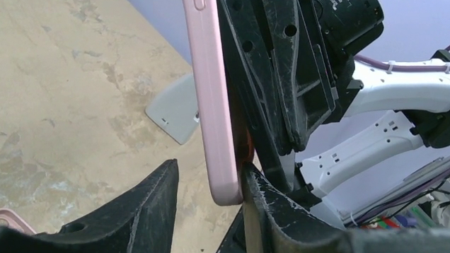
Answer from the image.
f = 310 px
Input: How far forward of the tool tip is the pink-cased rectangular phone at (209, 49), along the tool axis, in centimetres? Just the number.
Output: 1.3
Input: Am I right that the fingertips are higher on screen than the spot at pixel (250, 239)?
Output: Yes.
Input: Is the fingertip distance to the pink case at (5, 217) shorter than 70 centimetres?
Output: Yes.
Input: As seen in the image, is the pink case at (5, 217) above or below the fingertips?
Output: Below.
